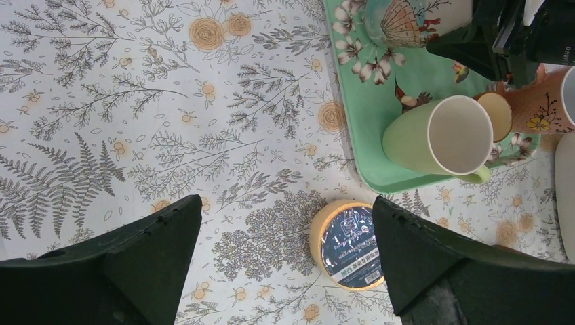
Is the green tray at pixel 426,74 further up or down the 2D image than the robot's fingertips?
up
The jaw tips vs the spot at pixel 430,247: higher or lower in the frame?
higher
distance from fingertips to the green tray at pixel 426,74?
35.2 cm
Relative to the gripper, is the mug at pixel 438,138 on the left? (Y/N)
N
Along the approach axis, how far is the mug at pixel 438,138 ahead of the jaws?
17.3 cm
